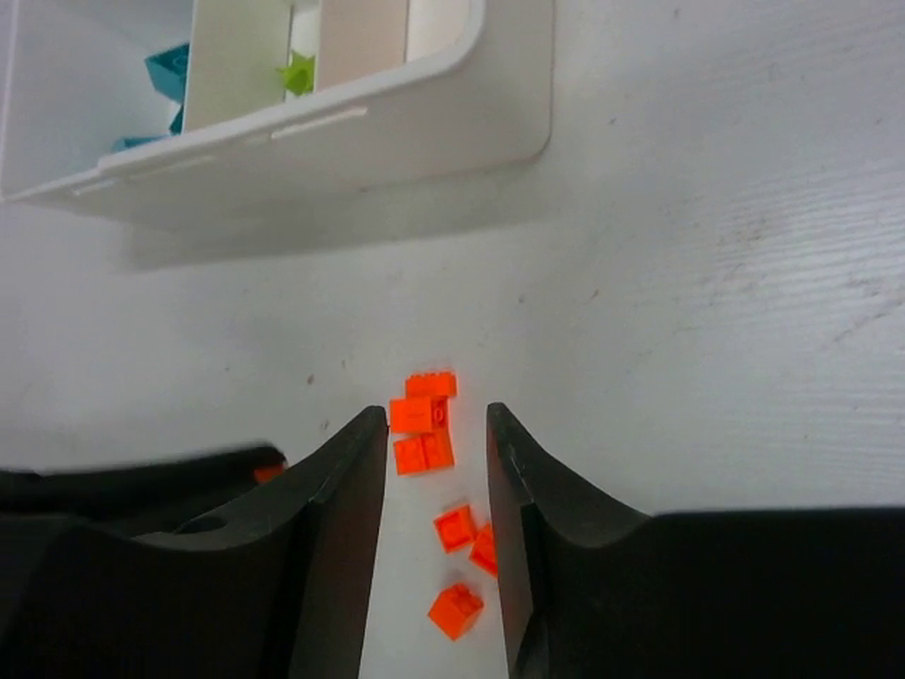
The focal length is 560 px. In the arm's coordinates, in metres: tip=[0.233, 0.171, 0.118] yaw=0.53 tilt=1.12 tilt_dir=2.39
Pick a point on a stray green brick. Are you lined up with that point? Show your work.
Stray green brick: pixel (297, 74)
Spot straight below the gripper: (565, 422)
Offset right in the picture ≈ -0.135 m
Offset up in the picture ≈ 0.194 m
Picture right, in the arm's axes = (cos(yaw), sin(yaw)) = (cos(0.53), sin(0.53)) = (0.863, 0.506)
Picture up, in the arm's axes = (-sin(yaw), cos(yaw)) = (-0.506, 0.863)
Move = offset right · picture right + offset up · picture up = -0.135 · (0.863, 0.506) + 0.194 · (-0.506, 0.863) = (-0.215, 0.099) m
Target = tip + move = (0.233, 0.171) + (-0.215, 0.099) = (0.018, 0.270) m
Length of the move = √((-0.215)² + 0.099²) = 0.237 m
Lined up (within 0.02 m)? 0.237 ≥ 0.02, so no
